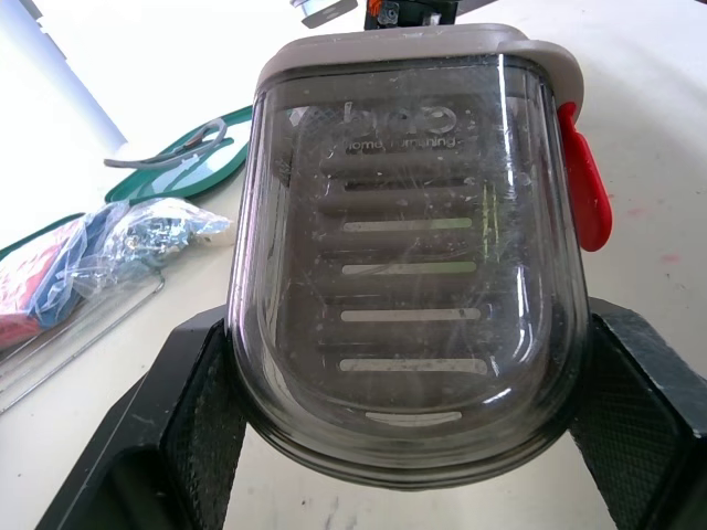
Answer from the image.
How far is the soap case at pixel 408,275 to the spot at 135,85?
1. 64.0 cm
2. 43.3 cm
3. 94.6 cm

3

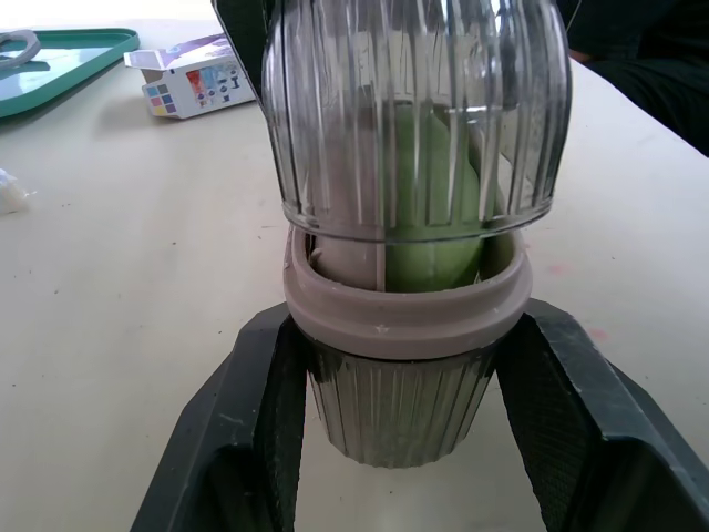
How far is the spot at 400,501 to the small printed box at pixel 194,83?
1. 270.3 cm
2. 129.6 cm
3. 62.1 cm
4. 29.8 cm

4

